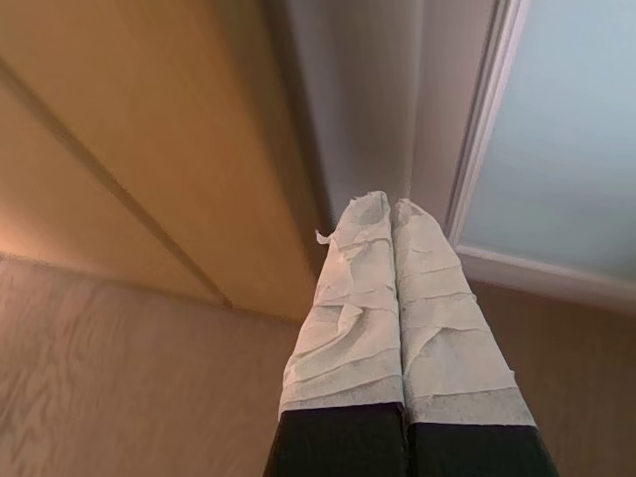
Operator: Tell me how far into the scene the point at (529,59) sits, measured from the camera. (Unit: millimeters)
Robot: approximately 442 millimeters
Operator: I want to know how far the point at (206,20) is from the point at (18,309). (Unit: millimeters)
Robot: approximately 774 millimeters
Operator: Give me the depth of the point at (206,20). (Unit: millimeters)
Robot: approximately 281 millimeters
Operator: Checking: how far is the point at (235,316) from my camera right now? (Unit: millimeters)
Robot: approximately 864 millimeters
Operator: the depth at the point at (164,32)? (Unit: millimeters)
Robot: approximately 293 millimeters
Operator: The point at (529,59) from the point at (235,316), distance? (Unit: millimeters)
Robot: approximately 573 millimeters
